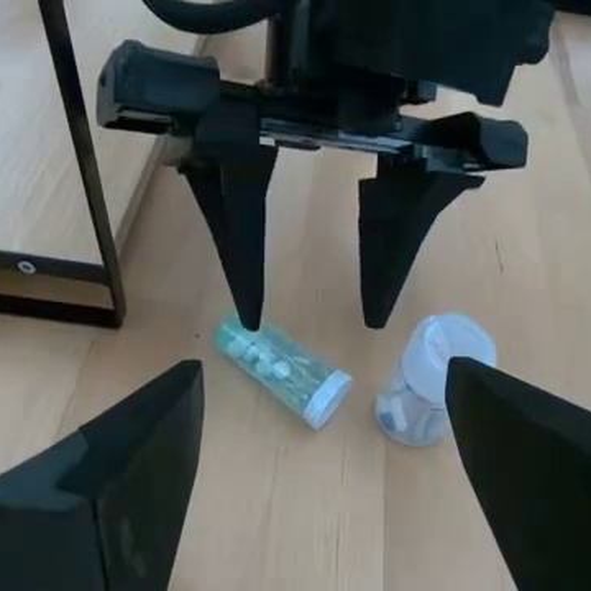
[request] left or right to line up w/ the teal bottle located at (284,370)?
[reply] Left
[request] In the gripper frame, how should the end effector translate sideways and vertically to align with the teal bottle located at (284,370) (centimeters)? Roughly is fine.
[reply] 1cm left, 6cm down
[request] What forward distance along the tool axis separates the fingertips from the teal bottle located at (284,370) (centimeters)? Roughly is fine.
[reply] 11cm
